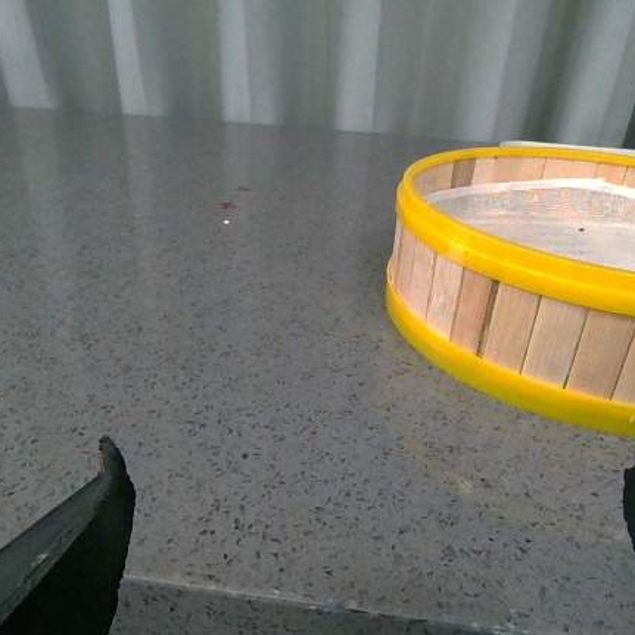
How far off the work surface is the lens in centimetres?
It's 14.3 cm up.

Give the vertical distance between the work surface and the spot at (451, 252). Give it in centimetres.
Its height is 5.7 cm.

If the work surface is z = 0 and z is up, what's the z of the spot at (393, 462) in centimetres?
Its height is 0.0 cm.

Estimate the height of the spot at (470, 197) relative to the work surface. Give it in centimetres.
It's 3.9 cm up.

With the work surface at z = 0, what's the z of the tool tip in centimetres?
I'd estimate 7.2 cm.

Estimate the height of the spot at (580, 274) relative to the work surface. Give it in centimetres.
Its height is 6.3 cm.

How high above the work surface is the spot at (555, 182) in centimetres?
Its height is 4.7 cm.

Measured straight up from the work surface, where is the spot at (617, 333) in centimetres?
It's 4.4 cm up.

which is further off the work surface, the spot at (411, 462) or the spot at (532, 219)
The spot at (532, 219) is higher.

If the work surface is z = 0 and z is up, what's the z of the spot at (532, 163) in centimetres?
It's 5.8 cm up.

